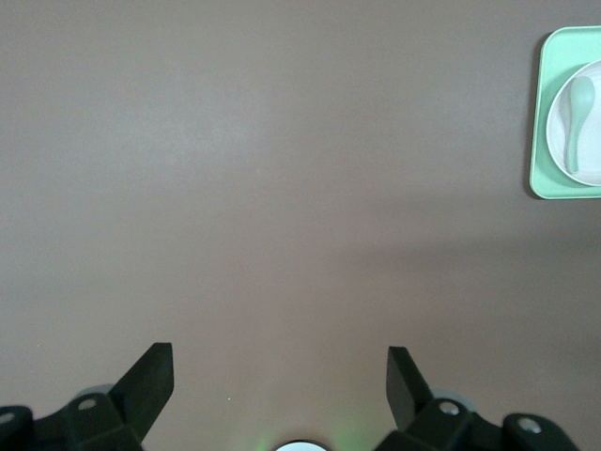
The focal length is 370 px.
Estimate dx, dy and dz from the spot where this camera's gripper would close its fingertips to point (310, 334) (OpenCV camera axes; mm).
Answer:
(23, 127, 496)

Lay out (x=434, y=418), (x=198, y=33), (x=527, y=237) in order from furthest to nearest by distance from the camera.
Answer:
1. (x=527, y=237)
2. (x=198, y=33)
3. (x=434, y=418)

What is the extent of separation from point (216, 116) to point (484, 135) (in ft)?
1.46

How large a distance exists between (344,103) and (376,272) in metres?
0.29

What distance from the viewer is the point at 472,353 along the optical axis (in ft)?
2.17

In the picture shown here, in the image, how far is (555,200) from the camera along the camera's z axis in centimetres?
61.6

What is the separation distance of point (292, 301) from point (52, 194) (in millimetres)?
458

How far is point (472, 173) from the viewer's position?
24.03 inches

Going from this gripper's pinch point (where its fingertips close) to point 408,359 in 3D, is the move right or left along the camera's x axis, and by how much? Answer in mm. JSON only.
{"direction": "right", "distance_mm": 50}

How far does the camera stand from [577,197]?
0.61m

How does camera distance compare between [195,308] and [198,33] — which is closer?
[198,33]

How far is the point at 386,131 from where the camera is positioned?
601 mm

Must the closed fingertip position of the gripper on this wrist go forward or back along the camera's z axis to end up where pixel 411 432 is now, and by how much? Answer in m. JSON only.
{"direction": "back", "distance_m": 0.074}

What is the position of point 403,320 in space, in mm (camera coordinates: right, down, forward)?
(180, 164, 654)

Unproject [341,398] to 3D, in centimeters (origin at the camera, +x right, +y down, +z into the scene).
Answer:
(7.1, 31.8, 68.1)

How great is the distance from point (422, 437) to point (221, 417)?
704 millimetres

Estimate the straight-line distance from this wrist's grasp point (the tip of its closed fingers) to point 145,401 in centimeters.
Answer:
6.0

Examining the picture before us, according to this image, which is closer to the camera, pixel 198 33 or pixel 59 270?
pixel 198 33

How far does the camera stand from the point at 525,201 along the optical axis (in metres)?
0.62

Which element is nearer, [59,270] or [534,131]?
[534,131]

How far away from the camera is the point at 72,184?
62.2 centimetres

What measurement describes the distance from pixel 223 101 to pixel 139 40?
0.16 meters

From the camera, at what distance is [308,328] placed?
0.66 m

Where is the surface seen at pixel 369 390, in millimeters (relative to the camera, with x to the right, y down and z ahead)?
(124, 301, 677)

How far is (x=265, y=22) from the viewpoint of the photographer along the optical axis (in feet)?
1.89

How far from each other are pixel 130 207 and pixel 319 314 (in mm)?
380

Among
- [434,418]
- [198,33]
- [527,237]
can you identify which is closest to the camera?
[434,418]
